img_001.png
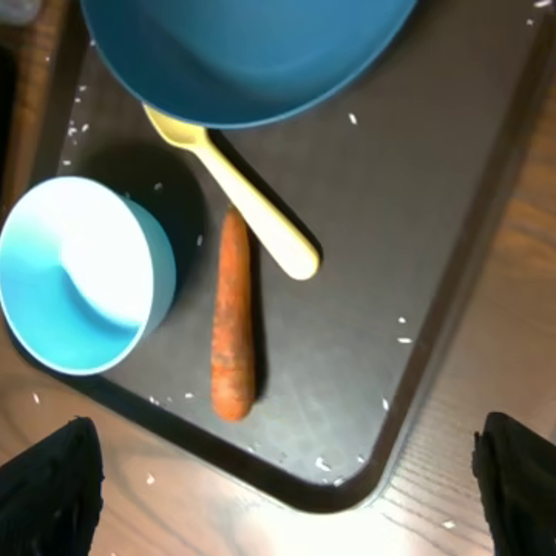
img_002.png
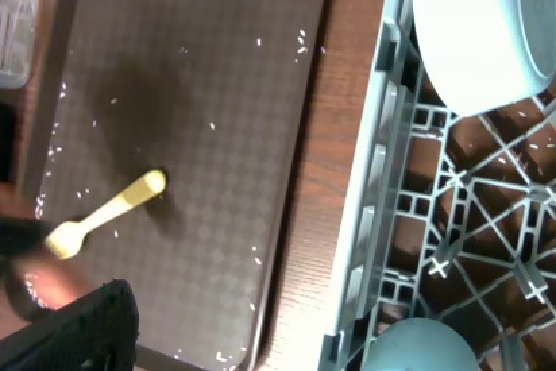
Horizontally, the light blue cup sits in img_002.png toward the right.
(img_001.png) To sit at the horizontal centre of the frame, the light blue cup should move right.
